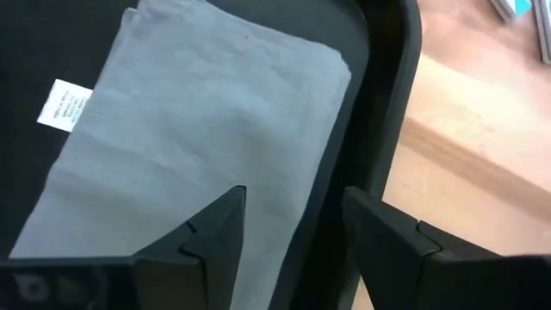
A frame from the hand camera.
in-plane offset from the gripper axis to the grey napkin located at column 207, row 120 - Left by 4.4 cm / up by 2.1 cm.
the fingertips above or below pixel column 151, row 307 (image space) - Above.
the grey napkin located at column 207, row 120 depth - 14.3 cm.
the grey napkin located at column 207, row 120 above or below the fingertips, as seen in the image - Above.
